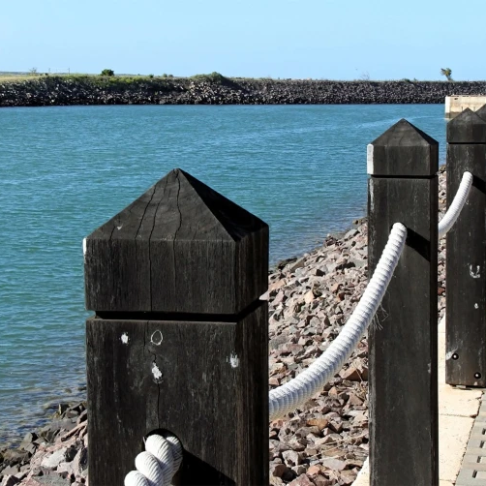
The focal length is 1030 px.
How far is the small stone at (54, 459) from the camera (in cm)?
748.4
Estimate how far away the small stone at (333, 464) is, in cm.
550.8
